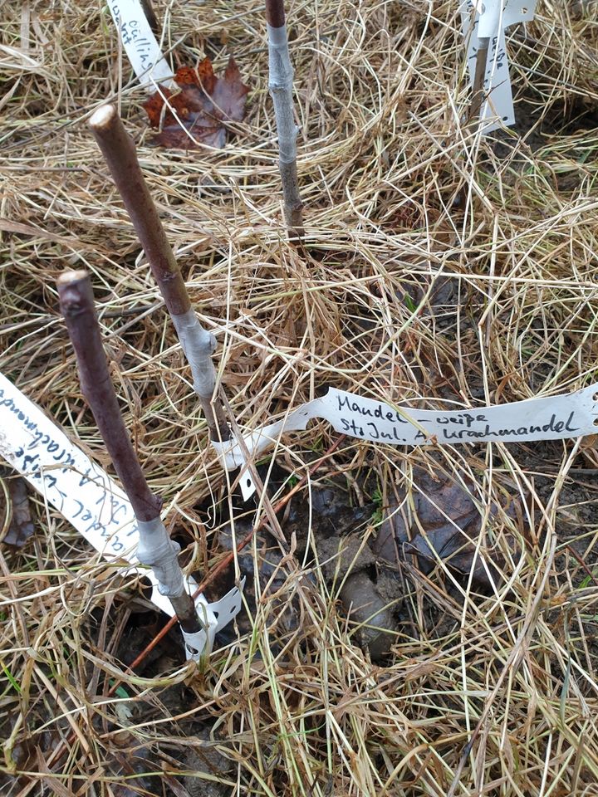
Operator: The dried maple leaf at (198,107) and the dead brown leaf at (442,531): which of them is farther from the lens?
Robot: The dried maple leaf.
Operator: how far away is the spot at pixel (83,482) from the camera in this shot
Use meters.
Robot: Depth: 0.505 m.
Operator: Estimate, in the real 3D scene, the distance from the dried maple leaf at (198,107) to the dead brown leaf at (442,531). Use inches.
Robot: Around 15.1 in.
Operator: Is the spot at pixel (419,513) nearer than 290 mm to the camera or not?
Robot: nope
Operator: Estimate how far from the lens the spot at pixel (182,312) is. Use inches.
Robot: Maybe 16.5 in.
